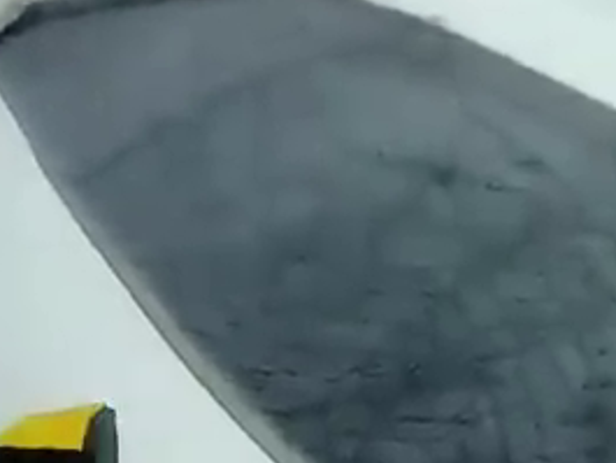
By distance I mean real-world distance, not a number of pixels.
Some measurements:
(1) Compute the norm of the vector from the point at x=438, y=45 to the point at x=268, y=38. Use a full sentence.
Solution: The distance from the point at x=438, y=45 to the point at x=268, y=38 is 14.1 cm.
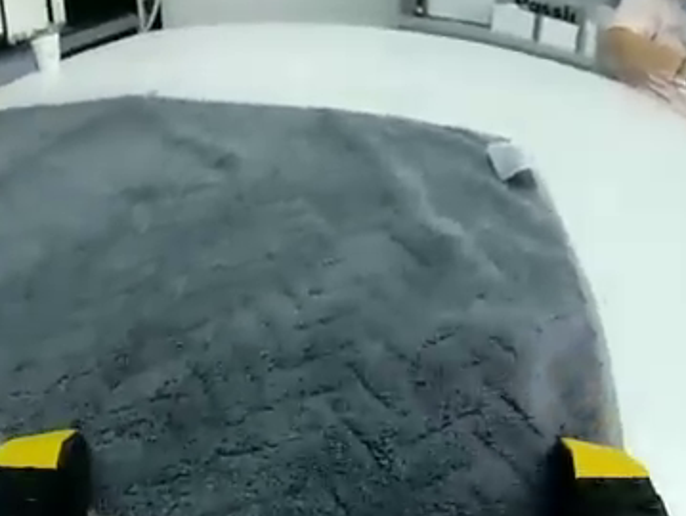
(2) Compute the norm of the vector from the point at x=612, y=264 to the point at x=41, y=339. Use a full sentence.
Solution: The distance from the point at x=612, y=264 to the point at x=41, y=339 is 28.4 cm.
